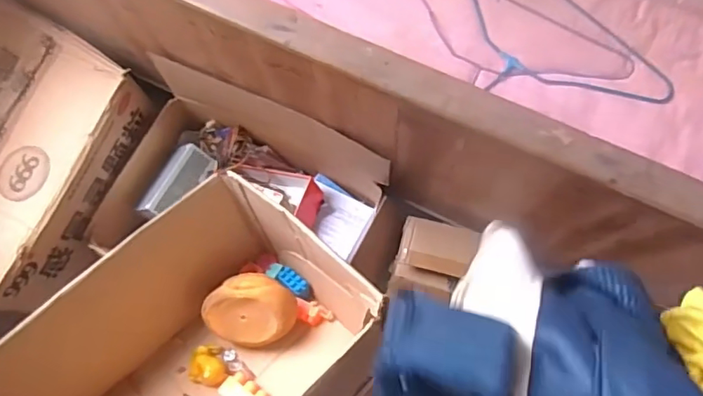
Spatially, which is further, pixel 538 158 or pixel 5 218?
pixel 5 218

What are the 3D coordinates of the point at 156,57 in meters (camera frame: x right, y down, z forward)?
(-0.353, -0.255, 0.993)

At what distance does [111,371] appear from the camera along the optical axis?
35.75 inches

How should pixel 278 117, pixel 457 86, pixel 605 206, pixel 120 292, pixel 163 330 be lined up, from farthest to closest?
pixel 278 117, pixel 163 330, pixel 120 292, pixel 605 206, pixel 457 86

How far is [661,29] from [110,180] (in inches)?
40.08

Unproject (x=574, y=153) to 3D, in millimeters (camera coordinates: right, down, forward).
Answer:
(253, -51, 622)

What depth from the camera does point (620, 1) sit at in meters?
0.877

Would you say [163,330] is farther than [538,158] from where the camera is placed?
Yes

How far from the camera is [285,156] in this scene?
3.894 ft

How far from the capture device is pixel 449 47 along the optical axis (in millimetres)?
847

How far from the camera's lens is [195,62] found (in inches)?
38.51

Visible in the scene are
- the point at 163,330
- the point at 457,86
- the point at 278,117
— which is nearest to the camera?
the point at 457,86

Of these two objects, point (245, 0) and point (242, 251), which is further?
point (242, 251)

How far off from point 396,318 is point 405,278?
0.504 meters

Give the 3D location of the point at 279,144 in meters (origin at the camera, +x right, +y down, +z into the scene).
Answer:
(-0.154, -0.113, 1.172)

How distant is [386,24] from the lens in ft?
2.822

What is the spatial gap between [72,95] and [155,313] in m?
0.445

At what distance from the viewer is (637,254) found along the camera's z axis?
2.662 ft

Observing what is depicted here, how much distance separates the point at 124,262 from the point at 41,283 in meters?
0.333

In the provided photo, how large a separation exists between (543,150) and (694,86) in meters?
0.372

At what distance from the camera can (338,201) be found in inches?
45.79

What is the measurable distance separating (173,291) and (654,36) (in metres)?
0.877

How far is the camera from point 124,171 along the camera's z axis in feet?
3.636
